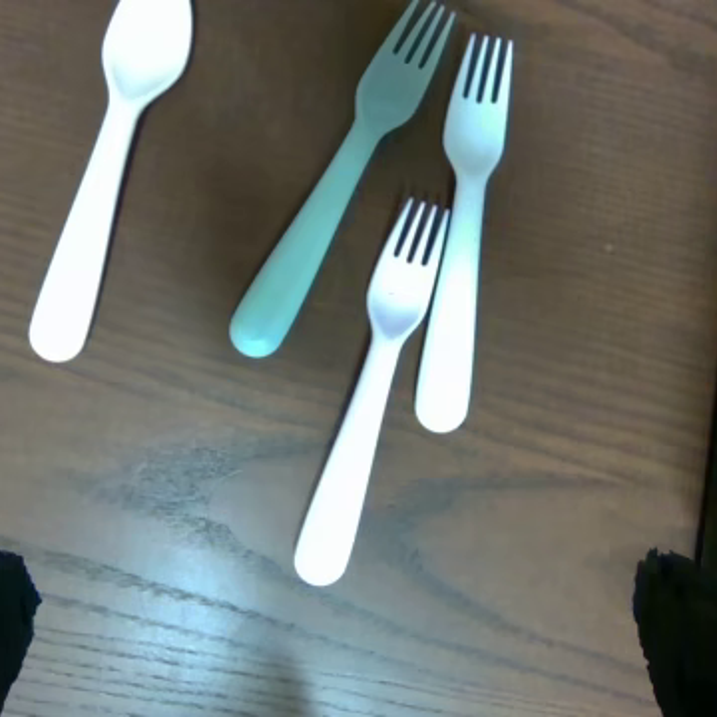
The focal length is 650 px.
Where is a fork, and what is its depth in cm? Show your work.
Pixel: (399, 291)
Endpoints: (317, 584), (425, 204)
Apparent span = sqrt((425 - 317)^2 + (584 - 204)^2) = 395 px
True span: about 16.3 cm
Depth = focal length * true span / apparent span = 650 * 16.3 / 395 = 26.8 cm
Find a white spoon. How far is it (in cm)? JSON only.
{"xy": [138, 82], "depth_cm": 25.7}
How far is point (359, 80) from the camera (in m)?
0.269
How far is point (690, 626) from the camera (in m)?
0.081
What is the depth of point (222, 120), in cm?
26.5
